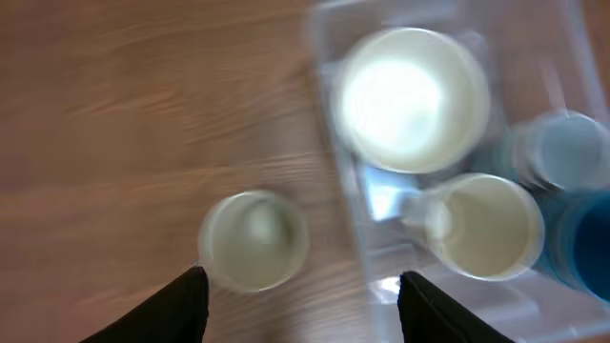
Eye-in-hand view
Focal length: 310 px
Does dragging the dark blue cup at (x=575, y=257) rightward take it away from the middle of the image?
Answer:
yes
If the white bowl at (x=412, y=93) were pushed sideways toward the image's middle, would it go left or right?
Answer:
left
